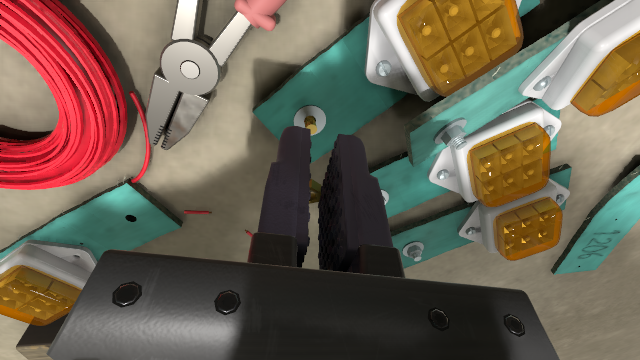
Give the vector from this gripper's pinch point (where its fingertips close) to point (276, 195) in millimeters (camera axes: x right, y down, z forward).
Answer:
(-10, 10, -42)

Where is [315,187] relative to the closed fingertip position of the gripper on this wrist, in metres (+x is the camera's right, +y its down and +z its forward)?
(0.000, 0.009, 0.005)

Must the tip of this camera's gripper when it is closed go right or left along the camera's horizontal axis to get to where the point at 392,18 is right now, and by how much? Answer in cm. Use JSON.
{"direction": "right", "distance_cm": 3.3}

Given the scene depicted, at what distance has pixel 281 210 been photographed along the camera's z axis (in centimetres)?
8.5

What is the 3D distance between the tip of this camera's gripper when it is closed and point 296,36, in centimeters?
7.0

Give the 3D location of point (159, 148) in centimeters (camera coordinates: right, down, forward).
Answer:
(-9.5, -1.9, 18.5)

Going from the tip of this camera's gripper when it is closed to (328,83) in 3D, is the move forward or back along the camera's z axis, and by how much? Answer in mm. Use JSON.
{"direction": "forward", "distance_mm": 32}

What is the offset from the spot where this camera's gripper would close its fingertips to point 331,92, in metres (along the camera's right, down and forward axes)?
(0.008, -0.041, 0.035)

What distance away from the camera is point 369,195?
9.7 cm

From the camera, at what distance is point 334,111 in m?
0.17

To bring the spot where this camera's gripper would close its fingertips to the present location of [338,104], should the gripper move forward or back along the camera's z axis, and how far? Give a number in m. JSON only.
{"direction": "forward", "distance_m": 0.040}

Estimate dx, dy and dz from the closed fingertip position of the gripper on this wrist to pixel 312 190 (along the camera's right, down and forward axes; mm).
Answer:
(-1, 10, 4)

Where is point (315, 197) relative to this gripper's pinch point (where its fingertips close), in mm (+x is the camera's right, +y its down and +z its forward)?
(0, 13, 7)

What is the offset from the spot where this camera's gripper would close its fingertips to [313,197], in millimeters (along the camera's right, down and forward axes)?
(-1, 14, 9)

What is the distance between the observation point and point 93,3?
13.7 centimetres

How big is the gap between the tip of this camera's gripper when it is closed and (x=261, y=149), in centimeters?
7.2

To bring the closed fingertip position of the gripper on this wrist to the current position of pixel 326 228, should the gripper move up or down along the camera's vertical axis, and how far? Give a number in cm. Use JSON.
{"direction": "down", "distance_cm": 2.3}
